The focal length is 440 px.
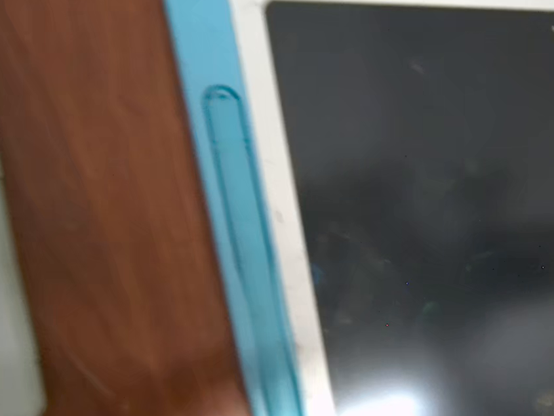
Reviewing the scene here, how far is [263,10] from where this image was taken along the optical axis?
0.134 m

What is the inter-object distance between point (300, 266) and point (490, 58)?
3.98 inches

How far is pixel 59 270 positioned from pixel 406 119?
0.106 m

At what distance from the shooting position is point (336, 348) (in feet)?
0.441

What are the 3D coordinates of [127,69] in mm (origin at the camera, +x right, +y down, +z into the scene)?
(-35, -31, 126)

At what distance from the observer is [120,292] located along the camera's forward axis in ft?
0.398

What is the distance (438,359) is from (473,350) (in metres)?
0.016

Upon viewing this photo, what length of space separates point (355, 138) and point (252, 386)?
0.251 feet

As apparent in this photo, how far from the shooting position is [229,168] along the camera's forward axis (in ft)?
0.423

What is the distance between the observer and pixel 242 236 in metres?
0.129

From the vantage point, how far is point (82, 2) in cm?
12.4

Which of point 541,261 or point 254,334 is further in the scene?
point 541,261

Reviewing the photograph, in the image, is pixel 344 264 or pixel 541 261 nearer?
pixel 344 264

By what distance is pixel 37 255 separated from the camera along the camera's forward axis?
4.62 inches

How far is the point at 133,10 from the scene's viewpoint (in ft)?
0.417

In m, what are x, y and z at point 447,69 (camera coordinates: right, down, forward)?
(0.059, -0.045, 0.151)

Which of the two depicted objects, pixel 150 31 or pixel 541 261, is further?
pixel 541 261

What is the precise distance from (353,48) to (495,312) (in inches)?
3.99

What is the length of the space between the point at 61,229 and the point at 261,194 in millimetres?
49

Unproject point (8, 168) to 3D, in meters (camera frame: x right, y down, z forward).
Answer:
(-0.059, -0.007, 0.117)

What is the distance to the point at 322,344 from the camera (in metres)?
0.133
